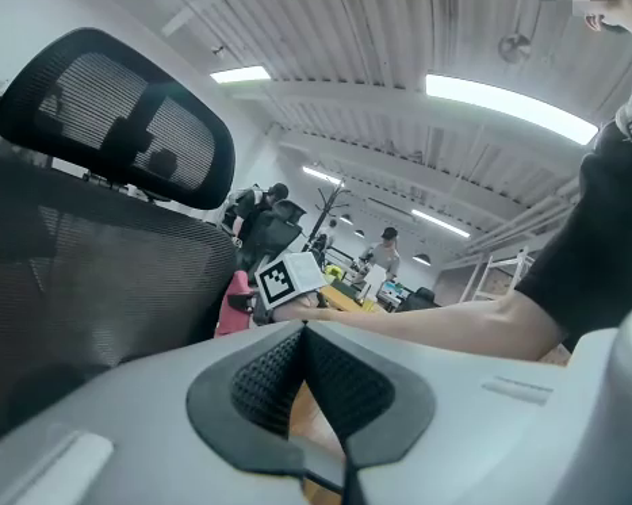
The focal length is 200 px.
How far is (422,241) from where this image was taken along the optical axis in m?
4.652

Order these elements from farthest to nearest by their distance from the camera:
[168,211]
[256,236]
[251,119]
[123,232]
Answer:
[251,119]
[256,236]
[168,211]
[123,232]

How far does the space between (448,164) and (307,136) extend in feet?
8.910

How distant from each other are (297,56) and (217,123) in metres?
2.694

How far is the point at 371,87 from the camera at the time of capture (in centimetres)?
185.3

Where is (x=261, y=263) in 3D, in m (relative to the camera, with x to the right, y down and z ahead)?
(-0.470, 0.100, 1.747)

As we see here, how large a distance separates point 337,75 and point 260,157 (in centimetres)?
286.9

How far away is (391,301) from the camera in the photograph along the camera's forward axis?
3.310m

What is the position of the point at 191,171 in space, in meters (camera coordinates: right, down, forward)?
(-0.199, -0.126, 0.275)

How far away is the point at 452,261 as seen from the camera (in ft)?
14.340

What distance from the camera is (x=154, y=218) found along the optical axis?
0.260 meters

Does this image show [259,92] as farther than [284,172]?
No

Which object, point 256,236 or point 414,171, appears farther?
point 414,171

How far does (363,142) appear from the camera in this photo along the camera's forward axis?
3.250 meters

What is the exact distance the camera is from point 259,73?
66.47 inches

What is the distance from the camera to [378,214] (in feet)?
14.825

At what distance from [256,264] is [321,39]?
2396 millimetres

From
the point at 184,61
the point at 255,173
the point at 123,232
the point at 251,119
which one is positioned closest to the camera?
the point at 123,232

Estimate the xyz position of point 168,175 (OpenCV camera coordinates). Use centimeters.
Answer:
(-22.8, -11.5, 25.5)

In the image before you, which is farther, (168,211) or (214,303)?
(214,303)

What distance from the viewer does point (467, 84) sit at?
0.827 meters

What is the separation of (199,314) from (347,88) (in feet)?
8.929

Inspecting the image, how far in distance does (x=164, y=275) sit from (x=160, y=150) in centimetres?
19.7
